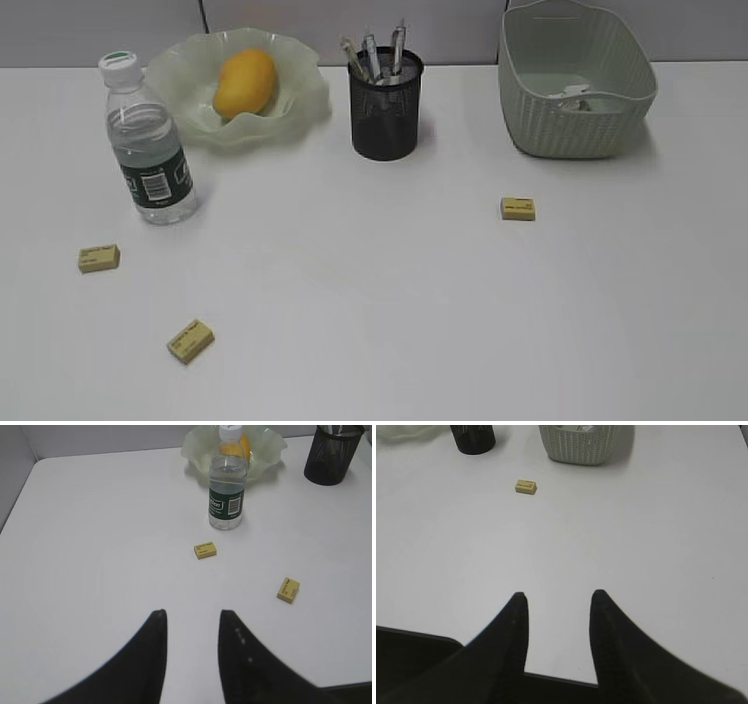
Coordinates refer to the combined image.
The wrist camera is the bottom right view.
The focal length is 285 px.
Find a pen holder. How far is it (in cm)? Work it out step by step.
Pixel: (472, 438)
Edge pixels: (455, 439), (495, 439)
Apparent size = 495 - 455 = 40 px
True size ≈ 7.5 cm
Distance from the camera = focal length * true size / apparent size = 285 * 7.5 / 40 = 53.4 cm
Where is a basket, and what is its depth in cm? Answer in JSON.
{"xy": [579, 445], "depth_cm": 49.1}
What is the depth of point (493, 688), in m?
0.062
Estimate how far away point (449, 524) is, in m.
0.451
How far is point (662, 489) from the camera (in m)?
0.486
